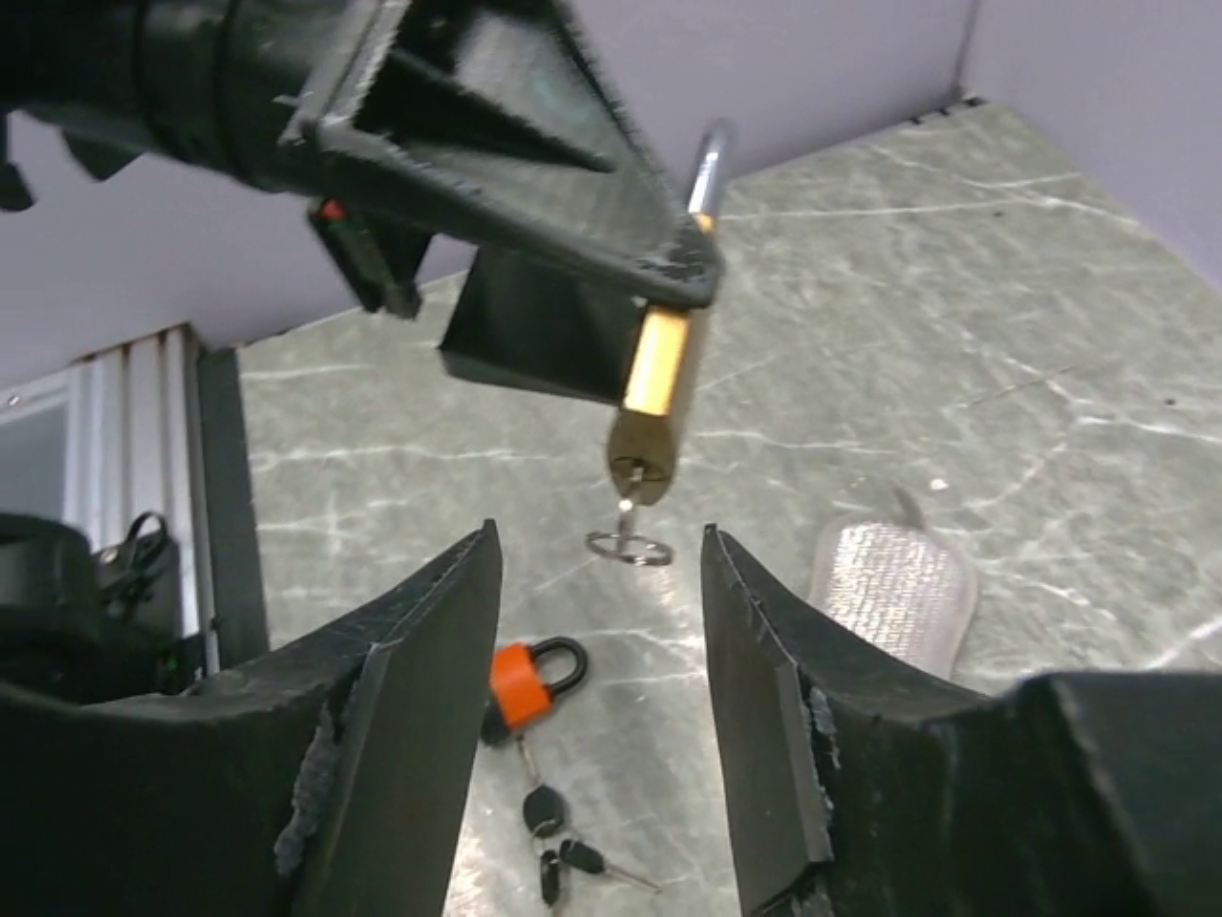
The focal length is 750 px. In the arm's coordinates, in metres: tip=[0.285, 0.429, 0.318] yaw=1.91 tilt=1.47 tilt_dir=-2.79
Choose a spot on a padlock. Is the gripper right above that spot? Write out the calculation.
Padlock: pixel (655, 392)
Where the gripper would land: (671, 807)
Offset right in the picture ~ 0.013 m (measured in the arm's xy plane; from this camera angle, the point appears left of the landing spot)
Offset up in the picture ~ 0.028 m
Picture right, in the arm's axes = (cos(yaw), sin(yaw)) = (cos(1.91), sin(1.91)) = (-0.333, 0.943)
Picture up, in the arm's axes = (-sin(yaw), cos(yaw)) = (-0.943, -0.333)
Move = offset right * picture right + offset up * picture up = 0.013 * (-0.333, 0.943) + 0.028 * (-0.943, -0.333) = (-0.031, 0.003) m
Target = tip + move = (0.285, 0.429) + (-0.031, 0.003) = (0.254, 0.432) m
Length of the move = sqrt((-0.031)**2 + 0.003**2) = 0.031 m
Lined up (within 0.02 m)? 0.031 >= 0.02, so no
